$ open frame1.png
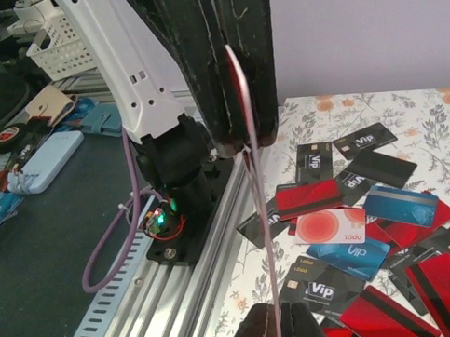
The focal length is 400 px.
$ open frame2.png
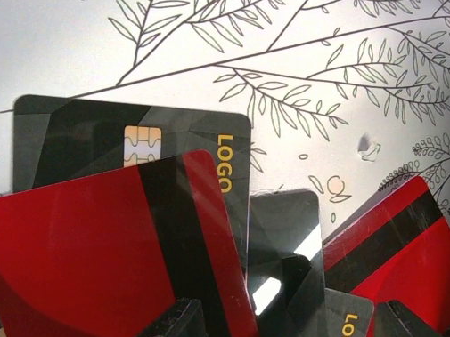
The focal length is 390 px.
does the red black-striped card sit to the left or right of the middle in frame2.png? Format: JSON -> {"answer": "left"}
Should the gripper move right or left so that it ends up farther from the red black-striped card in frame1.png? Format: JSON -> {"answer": "left"}
